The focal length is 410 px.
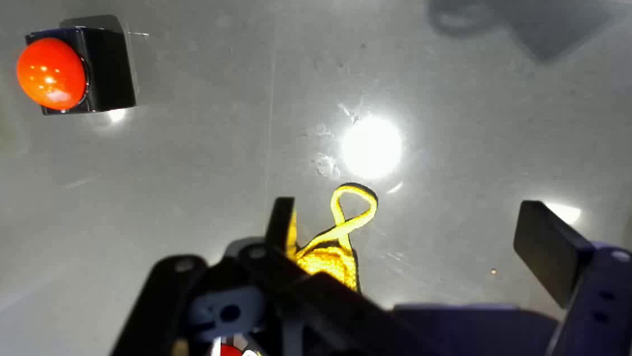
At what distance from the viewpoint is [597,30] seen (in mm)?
440

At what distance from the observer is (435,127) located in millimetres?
511

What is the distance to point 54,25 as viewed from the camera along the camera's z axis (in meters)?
0.61

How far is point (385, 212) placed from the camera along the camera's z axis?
0.56 metres

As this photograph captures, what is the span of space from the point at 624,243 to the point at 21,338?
3.315ft

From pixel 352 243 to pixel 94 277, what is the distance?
0.46 m

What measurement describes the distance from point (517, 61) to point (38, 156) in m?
0.72

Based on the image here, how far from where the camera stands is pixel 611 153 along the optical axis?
1.539 ft

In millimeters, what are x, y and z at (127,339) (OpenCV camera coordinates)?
(-38, 32, 85)

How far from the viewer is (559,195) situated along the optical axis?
495mm

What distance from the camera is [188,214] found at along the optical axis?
64.0 centimetres

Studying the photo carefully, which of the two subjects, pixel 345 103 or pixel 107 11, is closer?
pixel 345 103

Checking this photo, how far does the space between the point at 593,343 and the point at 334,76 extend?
19.00 inches

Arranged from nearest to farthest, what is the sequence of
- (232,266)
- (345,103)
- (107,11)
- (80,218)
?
(232,266)
(345,103)
(107,11)
(80,218)

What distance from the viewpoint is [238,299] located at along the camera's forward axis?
0.376 ft

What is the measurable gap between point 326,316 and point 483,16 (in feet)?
1.56

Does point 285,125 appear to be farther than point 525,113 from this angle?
Yes

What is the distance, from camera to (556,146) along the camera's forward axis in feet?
1.58

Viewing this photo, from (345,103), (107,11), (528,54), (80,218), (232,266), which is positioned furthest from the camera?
(80,218)

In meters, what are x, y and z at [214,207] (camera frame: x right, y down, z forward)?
(-0.150, 0.044, 0.624)

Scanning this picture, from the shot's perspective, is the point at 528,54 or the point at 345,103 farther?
the point at 345,103

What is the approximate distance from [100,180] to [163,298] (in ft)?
2.12

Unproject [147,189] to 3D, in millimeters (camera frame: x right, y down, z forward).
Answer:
(-259, 18, 647)
